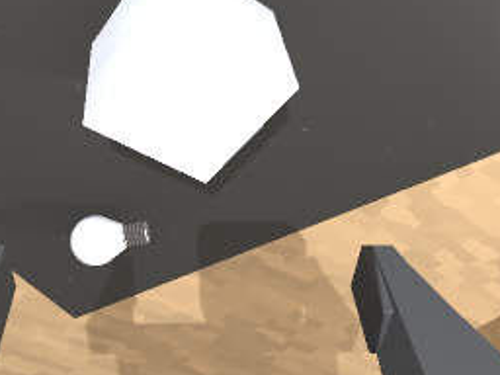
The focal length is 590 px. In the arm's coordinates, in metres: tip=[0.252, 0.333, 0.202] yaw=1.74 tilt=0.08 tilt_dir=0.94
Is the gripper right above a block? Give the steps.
Block: at (186, 67)
Where the gripper would land: (167, 22)
Error right in the picture ~ 0.007 m
Error up in the picture ~ -0.018 m
Picture right, in the arm's axes = (cos(yaw), sin(yaw)) = (cos(1.74), sin(1.74)) = (-0.168, 0.986)
Picture up, in the arm's axes = (-sin(yaw), cos(yaw)) = (-0.986, -0.168)
Move = error right * picture right + error up * picture up = 0.007 * (-0.168, 0.986) + (-0.018) * (-0.986, -0.168) = (0.017, 0.010) m
Goal = tip + move = (0.252, 0.333) + (0.017, 0.010) = (0.269, 0.343) m
Distance to move = sqrt(0.017**2 + 0.010**2) = 0.01972 m
Lined up (within 0.02 m)? 0.01972 < 0.02, so yes
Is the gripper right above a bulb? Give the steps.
Bulb: at (106, 239)
Where the gripper would land: (167, 22)
Error right in the picture ~ -0.036 m
Error up in the picture ~ -0.158 m
Picture right, in the arm's axes = (cos(yaw), sin(yaw)) = (cos(1.74), sin(1.74)) = (-0.168, 0.986)
Picture up, in the arm's axes = (-sin(yaw), cos(yaw)) = (-0.986, -0.168)
Move = error right * picture right + error up * picture up = -0.036 * (-0.168, 0.986) + (-0.158) * (-0.986, -0.168) = (0.162, -0.009) m
Goal = tip + move = (0.252, 0.333) + (0.162, -0.009) = (0.414, 0.324) m
Distance to move = sqrt(0.162**2 + (-0.009)**2) = 0.162 m
Lined up (within 0.02 m)? 0.162 >= 0.02, so no
